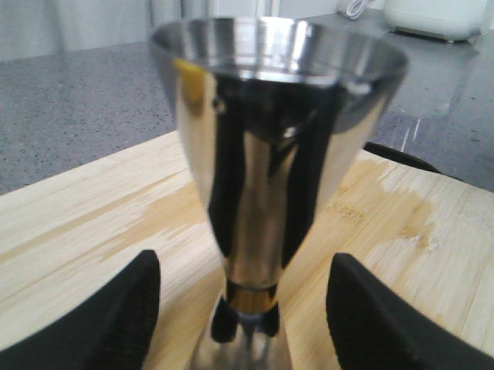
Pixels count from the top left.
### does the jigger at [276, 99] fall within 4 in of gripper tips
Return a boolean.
True

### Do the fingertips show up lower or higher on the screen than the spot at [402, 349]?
Higher

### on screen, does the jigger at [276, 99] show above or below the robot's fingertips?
Above

